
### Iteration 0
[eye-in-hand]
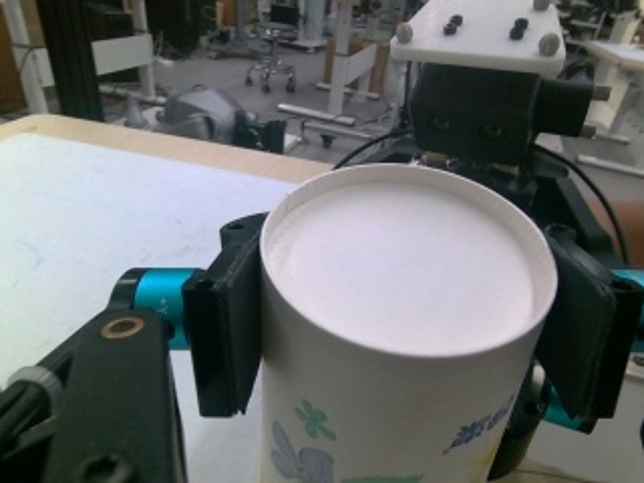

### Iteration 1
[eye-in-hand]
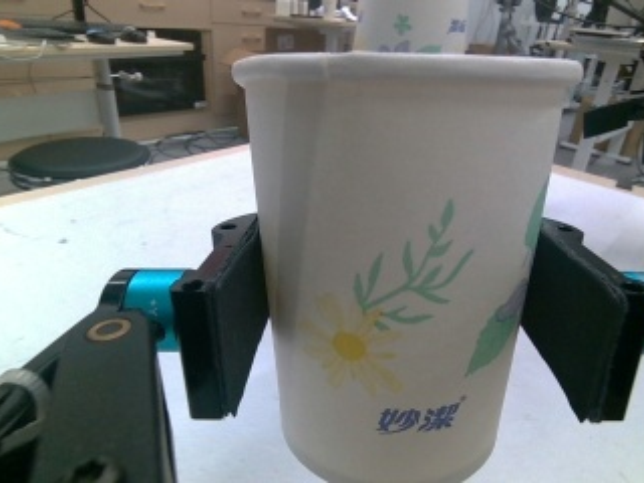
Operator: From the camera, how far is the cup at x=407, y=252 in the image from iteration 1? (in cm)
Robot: That's 6.6 centimetres.
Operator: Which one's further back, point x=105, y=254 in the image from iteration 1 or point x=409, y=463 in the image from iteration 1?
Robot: Point x=105, y=254 in the image from iteration 1 is the farther one.
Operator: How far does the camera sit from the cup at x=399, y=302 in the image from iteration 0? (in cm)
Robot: I'd estimate 7.5 centimetres.
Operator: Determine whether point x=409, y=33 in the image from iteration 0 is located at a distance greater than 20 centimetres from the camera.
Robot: no
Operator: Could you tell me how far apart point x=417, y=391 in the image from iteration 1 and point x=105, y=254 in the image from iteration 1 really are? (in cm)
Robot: About 30.7 centimetres, straight-line.
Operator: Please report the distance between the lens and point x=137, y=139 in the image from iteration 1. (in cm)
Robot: The camera is 263.1 centimetres from point x=137, y=139 in the image from iteration 1.
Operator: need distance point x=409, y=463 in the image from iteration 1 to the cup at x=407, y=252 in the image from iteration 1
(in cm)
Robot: Looks like 4.1 centimetres.
